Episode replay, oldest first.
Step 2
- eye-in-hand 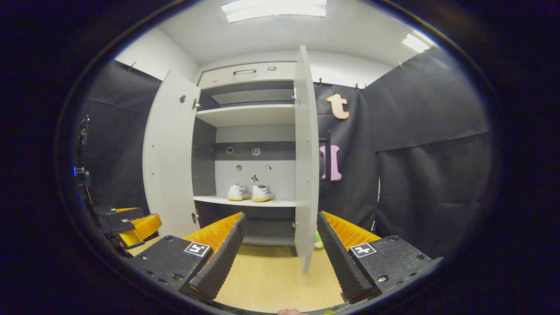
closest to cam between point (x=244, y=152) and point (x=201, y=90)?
Point (x=201, y=90)
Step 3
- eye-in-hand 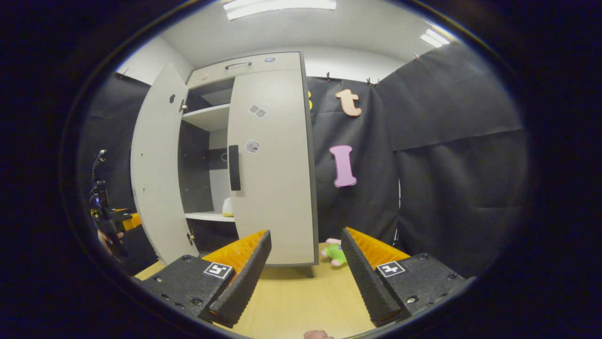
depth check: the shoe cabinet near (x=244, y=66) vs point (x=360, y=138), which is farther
Point (x=360, y=138)
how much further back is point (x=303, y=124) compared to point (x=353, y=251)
Approximately 335mm
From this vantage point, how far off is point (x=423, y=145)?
Approximately 732mm
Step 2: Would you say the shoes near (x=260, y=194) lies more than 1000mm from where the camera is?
No
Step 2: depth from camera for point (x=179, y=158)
Approximately 456mm
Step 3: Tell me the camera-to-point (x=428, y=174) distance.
Approximately 713mm
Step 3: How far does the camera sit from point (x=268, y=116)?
Approximately 427mm
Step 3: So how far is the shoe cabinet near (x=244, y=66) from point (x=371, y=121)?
Approximately 1030mm
